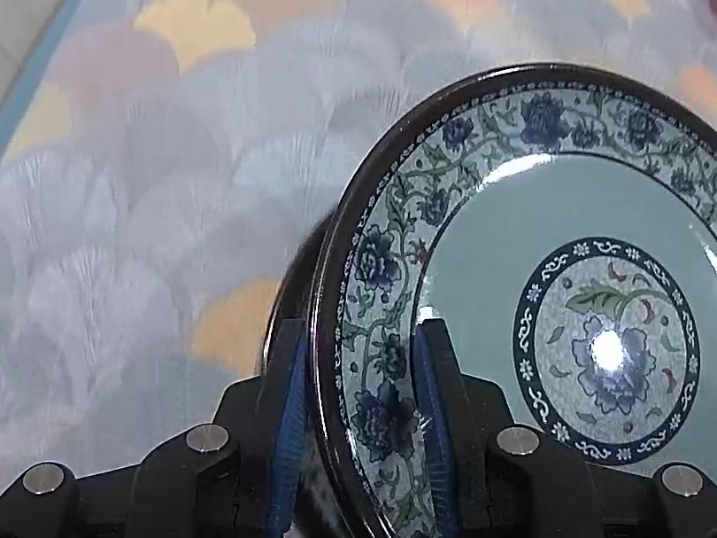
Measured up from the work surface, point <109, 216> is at 0 cm.
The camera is 18 cm above the work surface.
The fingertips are 6 cm off the work surface.
